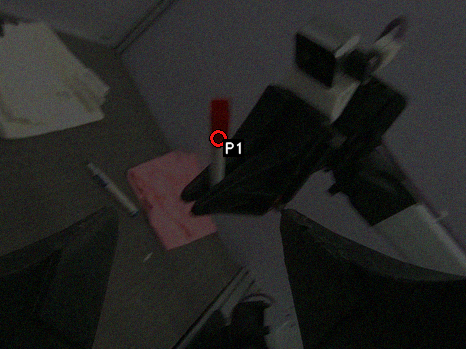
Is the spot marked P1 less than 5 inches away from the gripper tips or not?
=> Yes
